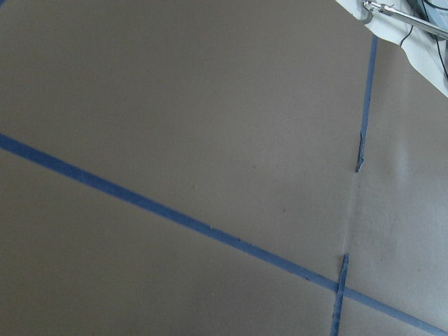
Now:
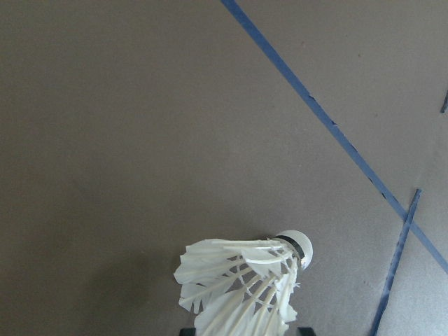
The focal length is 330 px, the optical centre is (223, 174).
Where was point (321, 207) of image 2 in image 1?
[244, 322]
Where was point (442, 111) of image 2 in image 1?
[356, 171]
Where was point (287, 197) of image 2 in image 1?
[207, 329]
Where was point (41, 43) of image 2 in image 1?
out of view
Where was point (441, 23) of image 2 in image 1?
[337, 88]
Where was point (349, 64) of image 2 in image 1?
[245, 178]
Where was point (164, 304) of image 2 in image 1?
out of view
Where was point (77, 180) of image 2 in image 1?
out of view
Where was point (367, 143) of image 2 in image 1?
[280, 240]
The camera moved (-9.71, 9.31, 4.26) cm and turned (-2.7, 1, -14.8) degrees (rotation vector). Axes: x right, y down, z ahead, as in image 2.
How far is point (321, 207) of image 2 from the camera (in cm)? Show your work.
Match in image 1: (244, 322)
Lens distortion: small
Without the rotation = (244, 322) rotated by (2.7, -1, 14.8) degrees = (202, 304)
Parallax in x = 202 − 321 = -119 px
Pixels from centre = 202 − 223 = -21 px
Depth = (focal length × move right − pixels from centre × move ahead) ÷ parallax = (330 × (-9.71) − (-21) × 4.26) ÷ (-119) = (-3204.3 − (-89.46)) ÷ (-119) = -3114.84 ÷ (-119) = 26.2 cm
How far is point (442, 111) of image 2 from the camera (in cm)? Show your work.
Match in image 1: (356, 171)
Lens distortion: small
Without the rotation = (356, 171) rotated by (2.7, -1, 14.8) degrees = (348, 189)
Parallax in x = 348 − 442 = -94 px
Pixels from centre = 348 − 223 = 125 px
Depth = (focal length × move right − pixels from centre × move ahead) ÷ parallax = (330 × (-9.71) − 125 × 4.26) ÷ (-94) = (-3204.3 − 532.5) ÷ (-94) = -3736.8 ÷ (-94) = 39.8 cm
